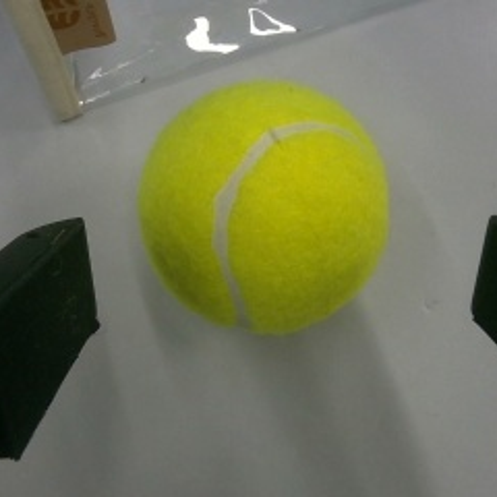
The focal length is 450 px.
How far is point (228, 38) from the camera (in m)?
0.176
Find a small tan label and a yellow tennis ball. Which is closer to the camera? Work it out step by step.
Small tan label: at (85, 36), depth ~ 13.8 cm
Yellow tennis ball: at (264, 201), depth ~ 9.2 cm
Comparison: 9.2 < 13.8
Closer to the camera: yellow tennis ball
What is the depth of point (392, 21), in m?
0.179
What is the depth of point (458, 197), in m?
0.160
